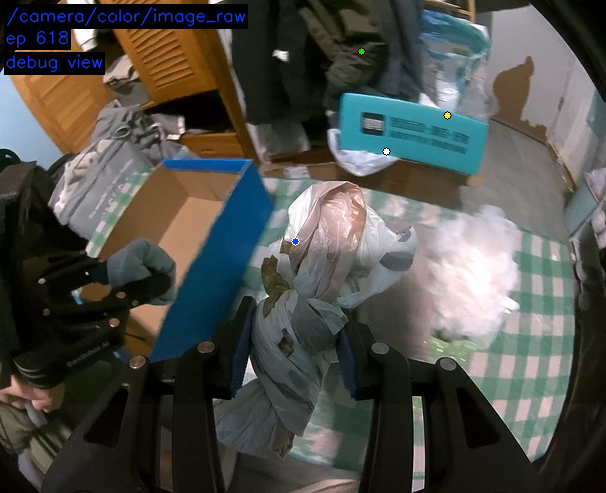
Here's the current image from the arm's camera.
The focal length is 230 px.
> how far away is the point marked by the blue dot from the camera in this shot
0.106 m
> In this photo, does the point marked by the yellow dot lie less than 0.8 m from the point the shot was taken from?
yes
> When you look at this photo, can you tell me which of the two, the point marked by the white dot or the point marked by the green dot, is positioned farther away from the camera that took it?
the point marked by the white dot
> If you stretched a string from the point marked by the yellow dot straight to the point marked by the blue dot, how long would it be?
0.491 m
